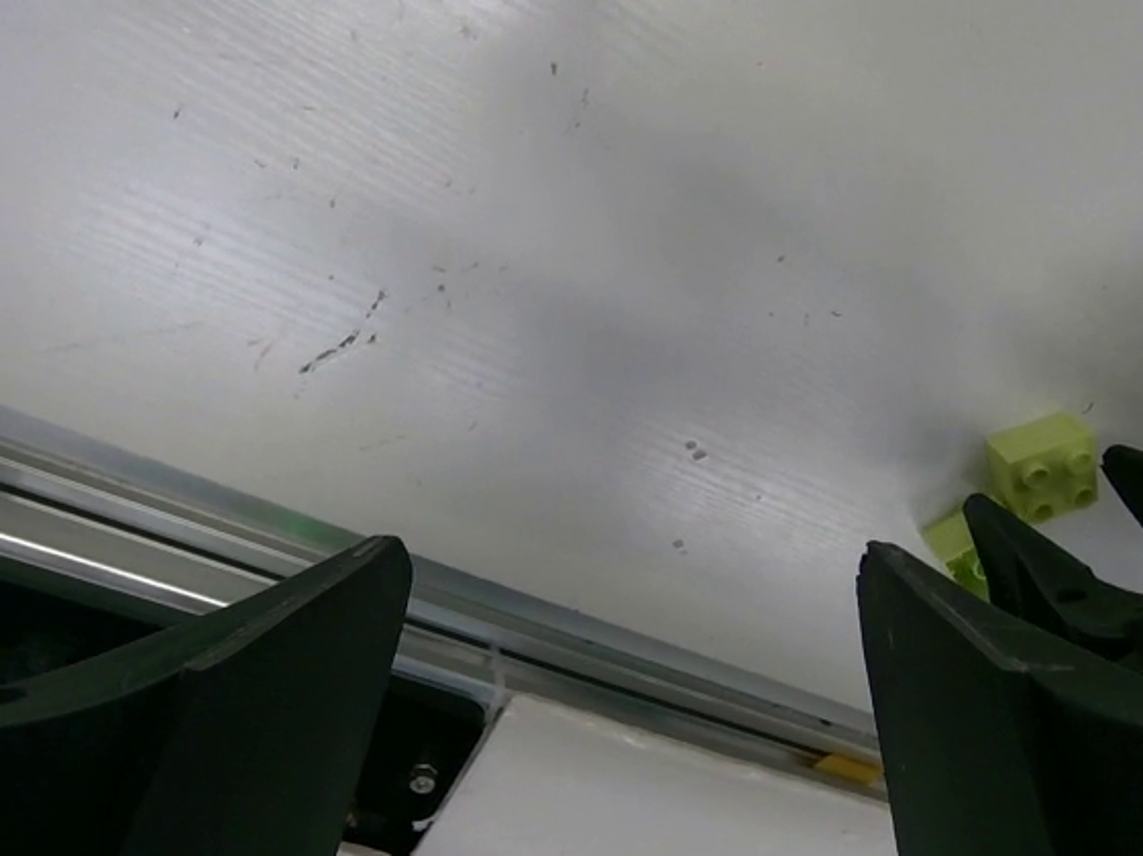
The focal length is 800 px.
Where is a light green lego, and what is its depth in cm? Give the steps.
Pixel: (1044, 459)
Opposite edges: (1031, 424), (1060, 515)
Size in the image = sqrt((1060 - 1031)^2 + (515 - 424)^2) = 96 px
Actual size: about 3.5 cm
Distance = focal length * actual size / size in the image = 800 * 3.5 / 96 = 29.2 cm
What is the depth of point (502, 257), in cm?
24.8
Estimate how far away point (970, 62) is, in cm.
23.4
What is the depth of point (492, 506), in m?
0.291
